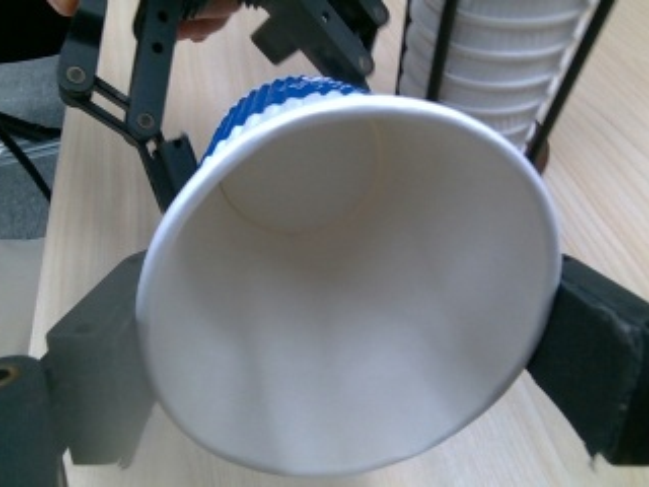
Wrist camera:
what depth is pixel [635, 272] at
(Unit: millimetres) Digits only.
234
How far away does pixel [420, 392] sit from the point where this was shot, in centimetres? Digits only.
9.5
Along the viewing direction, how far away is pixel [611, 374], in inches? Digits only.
2.8
